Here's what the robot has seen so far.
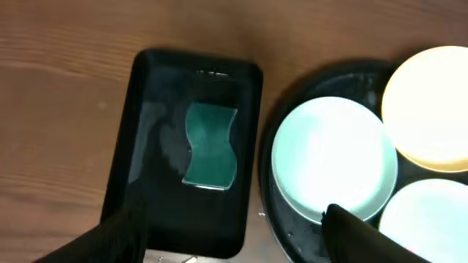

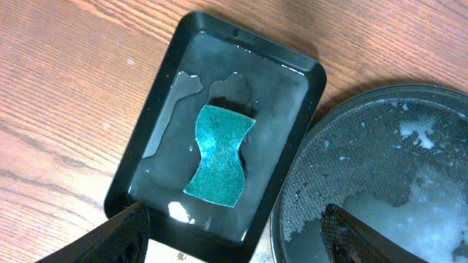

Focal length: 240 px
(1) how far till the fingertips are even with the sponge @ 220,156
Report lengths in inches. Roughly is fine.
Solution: 7 inches
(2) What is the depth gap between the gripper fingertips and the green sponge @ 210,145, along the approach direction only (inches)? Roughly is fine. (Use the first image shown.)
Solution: 9 inches
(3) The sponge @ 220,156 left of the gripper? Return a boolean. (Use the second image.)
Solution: true
